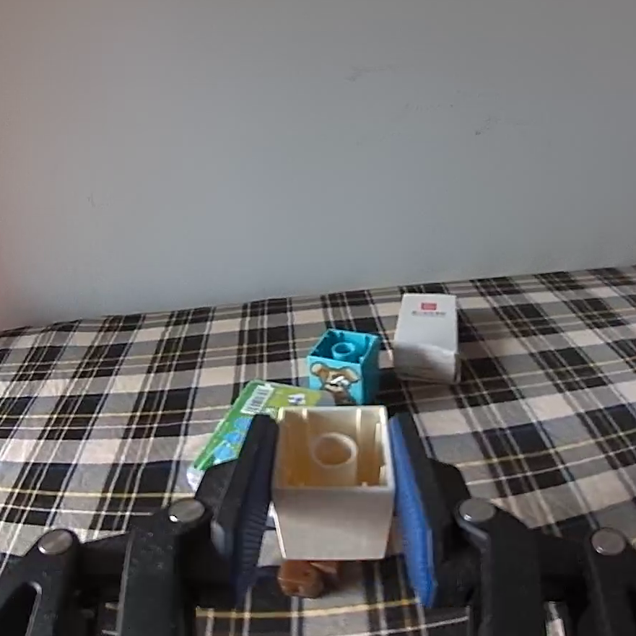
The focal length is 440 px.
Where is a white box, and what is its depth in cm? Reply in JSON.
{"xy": [426, 323], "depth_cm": 29.3}
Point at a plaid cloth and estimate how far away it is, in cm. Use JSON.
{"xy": [570, 421], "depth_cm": 23.0}
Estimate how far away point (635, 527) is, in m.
0.158
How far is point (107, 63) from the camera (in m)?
0.305
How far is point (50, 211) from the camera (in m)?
0.357
